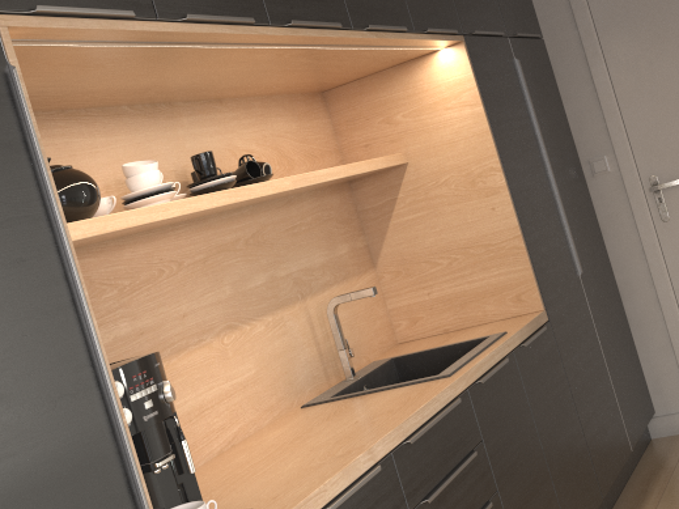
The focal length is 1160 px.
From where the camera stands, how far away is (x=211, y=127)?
369cm

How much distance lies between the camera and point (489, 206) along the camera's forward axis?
4.34 m

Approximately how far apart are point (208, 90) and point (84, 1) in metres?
1.34

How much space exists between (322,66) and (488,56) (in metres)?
0.99

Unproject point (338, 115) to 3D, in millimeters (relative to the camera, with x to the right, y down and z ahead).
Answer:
(-7, -538, 4519)

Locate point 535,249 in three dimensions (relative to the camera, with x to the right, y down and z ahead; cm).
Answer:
(73, -2, 442)

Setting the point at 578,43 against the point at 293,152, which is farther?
the point at 578,43

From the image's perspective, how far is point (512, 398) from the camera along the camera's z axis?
3757 millimetres

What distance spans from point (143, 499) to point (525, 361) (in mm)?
2244

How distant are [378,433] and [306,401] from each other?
35.3 inches

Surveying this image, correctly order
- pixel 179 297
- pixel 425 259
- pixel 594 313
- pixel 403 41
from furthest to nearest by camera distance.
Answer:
pixel 594 313, pixel 425 259, pixel 403 41, pixel 179 297

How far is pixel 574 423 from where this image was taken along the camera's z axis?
169 inches

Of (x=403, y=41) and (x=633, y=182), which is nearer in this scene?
(x=403, y=41)

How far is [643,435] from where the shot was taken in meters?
5.34

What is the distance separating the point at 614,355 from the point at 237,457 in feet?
7.85

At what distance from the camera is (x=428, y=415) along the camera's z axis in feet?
10.3

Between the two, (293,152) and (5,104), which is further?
(293,152)

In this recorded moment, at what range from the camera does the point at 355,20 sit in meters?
3.38

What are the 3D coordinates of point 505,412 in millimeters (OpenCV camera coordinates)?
(514, 493, 3670)

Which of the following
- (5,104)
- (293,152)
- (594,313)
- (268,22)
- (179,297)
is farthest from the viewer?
(594,313)

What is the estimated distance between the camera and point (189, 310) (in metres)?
3.31

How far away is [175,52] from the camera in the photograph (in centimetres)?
270

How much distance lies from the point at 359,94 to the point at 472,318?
3.13 ft
